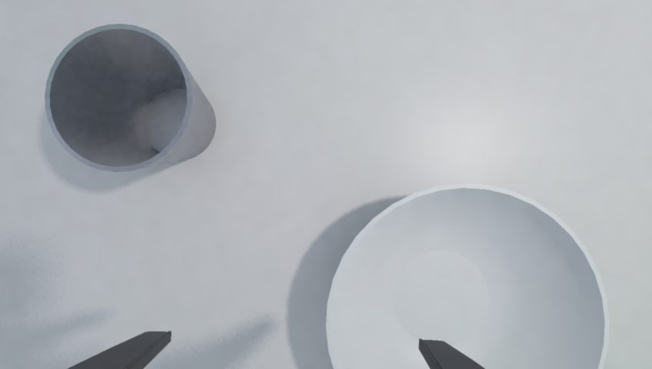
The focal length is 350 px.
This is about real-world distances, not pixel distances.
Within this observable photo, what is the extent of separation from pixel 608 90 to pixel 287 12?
27.0cm

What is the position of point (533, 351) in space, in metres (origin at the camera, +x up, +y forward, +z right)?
(-0.125, 0.262, 0.155)

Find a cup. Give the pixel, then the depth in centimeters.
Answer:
(126, 101), 26.5 centimeters

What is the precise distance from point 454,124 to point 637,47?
0.161m

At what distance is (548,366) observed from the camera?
0.826 feet

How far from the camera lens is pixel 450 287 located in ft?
0.927

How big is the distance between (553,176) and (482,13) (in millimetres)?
146

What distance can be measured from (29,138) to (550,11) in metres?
0.443

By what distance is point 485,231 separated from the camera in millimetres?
270

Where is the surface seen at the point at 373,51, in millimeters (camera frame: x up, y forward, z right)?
(109, 289, 39)

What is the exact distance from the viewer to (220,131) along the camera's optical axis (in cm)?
29.0

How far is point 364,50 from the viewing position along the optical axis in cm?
29.0

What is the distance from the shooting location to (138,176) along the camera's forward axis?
0.955 ft

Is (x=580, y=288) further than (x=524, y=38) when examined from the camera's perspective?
No

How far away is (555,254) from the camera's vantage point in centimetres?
24.7

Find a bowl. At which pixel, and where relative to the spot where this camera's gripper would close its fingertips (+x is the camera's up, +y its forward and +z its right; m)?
[467, 286], offset (-0.020, 0.143, 0.126)

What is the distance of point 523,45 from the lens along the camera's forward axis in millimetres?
288

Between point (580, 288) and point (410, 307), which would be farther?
point (410, 307)
